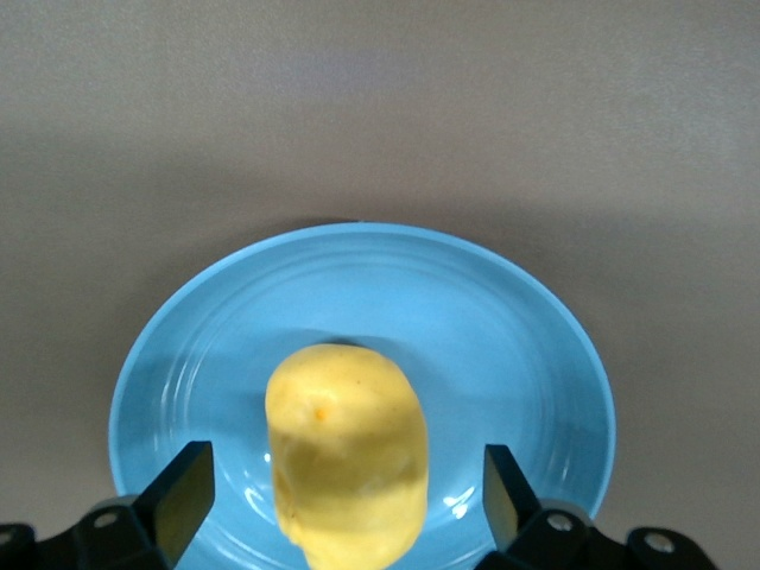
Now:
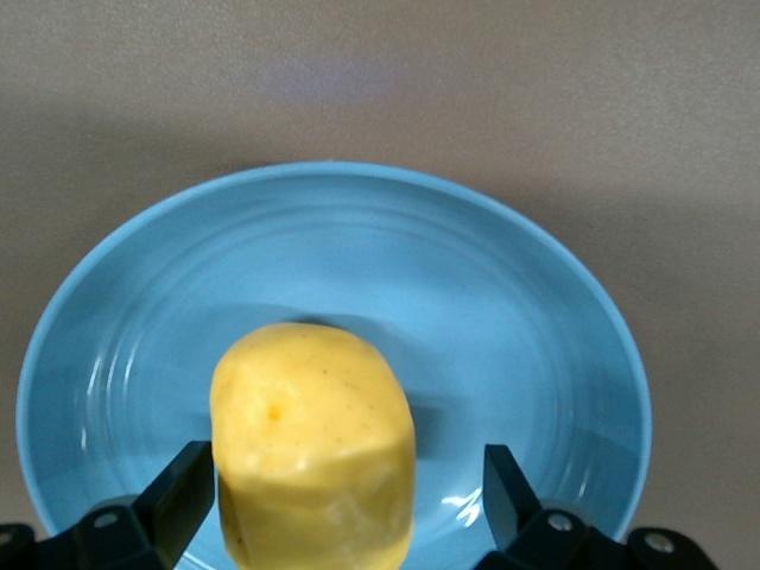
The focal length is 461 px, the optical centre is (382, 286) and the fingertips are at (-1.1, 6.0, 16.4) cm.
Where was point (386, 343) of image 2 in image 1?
[402, 358]
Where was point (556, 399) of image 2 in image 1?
[540, 399]
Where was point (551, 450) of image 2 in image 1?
[538, 442]
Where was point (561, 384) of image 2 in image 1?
[543, 387]
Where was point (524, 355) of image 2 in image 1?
[513, 364]
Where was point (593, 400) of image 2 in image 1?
[569, 400]
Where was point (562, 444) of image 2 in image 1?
[546, 437]
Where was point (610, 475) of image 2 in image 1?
[586, 461]
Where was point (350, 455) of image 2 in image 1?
[379, 445]
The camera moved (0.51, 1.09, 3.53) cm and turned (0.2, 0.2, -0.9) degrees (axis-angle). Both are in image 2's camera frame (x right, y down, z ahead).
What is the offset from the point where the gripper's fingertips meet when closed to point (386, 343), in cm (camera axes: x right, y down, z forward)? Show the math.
Same point in image 1: (402, 358)
Lens distortion: small
With the camera's turn undone = (402, 358) rotated by (-0.2, -0.2, 0.9) degrees = (399, 360)
Parallax in y = 360 - 343 = 17 px
Pixels from centre = 360 - 286 = 74 px
Depth = (focal length * move down - pixels from centre * move ahead) / parallax = (461 * 1.09 - 74 * 3.53) / 17 = (502.49 - 261.22) / 17 = 241.27 / 17 = 14.2 cm
Right of the camera = (x - centre x) * depth / focal length = (386 - 382) * 14.2 / 461 = 0.1 cm
Down from the camera = (y - centre y) * depth / focal length = (343 - 286) * 14.2 / 461 = 1.8 cm
Offset = (right, down, depth) - fingertips = (0.1, 1.8, 14.2) - (-1.1, 6.0, 16.4) = (1.2, -4.2, -2.2) cm
Between the fingers? no
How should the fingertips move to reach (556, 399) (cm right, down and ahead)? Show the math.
Same point in image 1: (540, 399)
Lens distortion: small
With the camera's turn undone = (540, 399) rotated by (-0.2, -0.2, 0.9) degrees = (537, 403)
Parallax in x = 537 - 556 = -19 px
Pixels from centre = 537 - 382 = 155 px
Depth = (focal length * move right - pixels from centre * move ahead) / parallax = (461 * 0.51 - 155 * 3.53) / (-19) = (235.11 - 547.15) / (-19) = -312.04 / (-19) = 16.4 cm
Right of the camera = (x - centre x) * depth / focal length = (556 - 382) * 16.4 / 461 = 6.2 cm
Down from the camera = (y - centre y) * depth / focal length = (399 - 286) * 16.4 / 461 = 4.0 cm
Offset = (right, down, depth) - fingertips = (6.2, 4.0, 16.4) - (-1.1, 6.0, 16.4) = (7.3, -2.0, 0.0) cm
Between the fingers? no
